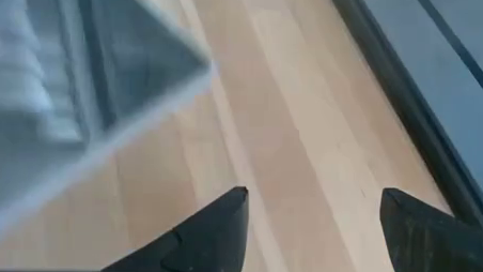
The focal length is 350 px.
Which way should I jog the tool to line it up with the case at (57, 99), left or right? Tell me briefly.
Going by the photo, left.
How far does the case at (57, 99) lie from the point of view of this shot, in cm? Tell me briefly.
Close to 26.3 centimeters.
